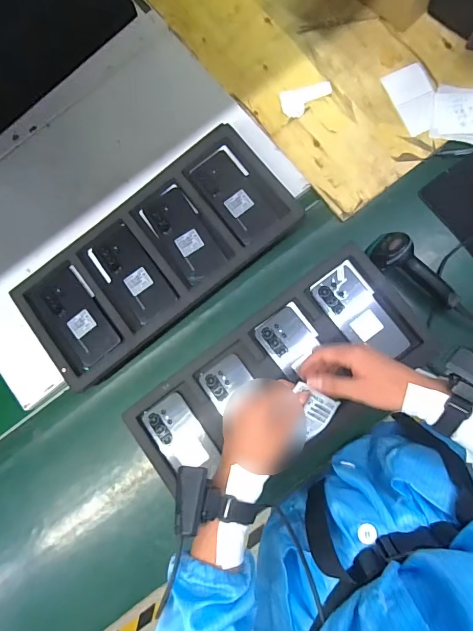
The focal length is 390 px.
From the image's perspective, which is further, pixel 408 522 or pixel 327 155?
pixel 327 155

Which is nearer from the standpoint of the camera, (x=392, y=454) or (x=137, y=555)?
(x=392, y=454)

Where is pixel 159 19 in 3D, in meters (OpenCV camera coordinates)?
(-0.167, -0.642, 0.847)

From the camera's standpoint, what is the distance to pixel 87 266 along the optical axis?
68.2 cm

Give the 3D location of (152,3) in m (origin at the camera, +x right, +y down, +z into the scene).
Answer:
(-0.184, -0.681, 0.851)

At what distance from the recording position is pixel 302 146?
2.533 ft

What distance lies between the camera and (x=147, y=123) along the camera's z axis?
2.668ft

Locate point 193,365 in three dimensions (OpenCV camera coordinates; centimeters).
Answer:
(-7.3, 8.4, 65.5)

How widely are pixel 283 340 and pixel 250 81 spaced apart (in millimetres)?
553

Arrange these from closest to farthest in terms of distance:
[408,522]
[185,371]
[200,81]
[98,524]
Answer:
[408,522] < [185,371] < [98,524] < [200,81]

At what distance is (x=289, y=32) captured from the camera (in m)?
0.820

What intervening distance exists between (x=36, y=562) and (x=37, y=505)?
99 mm

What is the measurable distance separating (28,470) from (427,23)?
47.03 inches

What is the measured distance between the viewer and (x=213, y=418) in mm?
647

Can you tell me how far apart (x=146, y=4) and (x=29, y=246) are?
0.585m

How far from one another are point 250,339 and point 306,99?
1.671 ft

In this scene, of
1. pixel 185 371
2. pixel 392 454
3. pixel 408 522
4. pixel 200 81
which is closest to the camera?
pixel 408 522

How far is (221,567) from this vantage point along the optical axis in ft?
1.349

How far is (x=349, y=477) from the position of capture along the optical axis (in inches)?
20.17

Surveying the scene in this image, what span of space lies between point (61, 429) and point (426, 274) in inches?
28.42

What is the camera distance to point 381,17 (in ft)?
2.637

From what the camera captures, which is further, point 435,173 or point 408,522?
point 435,173

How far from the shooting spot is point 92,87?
0.837 metres
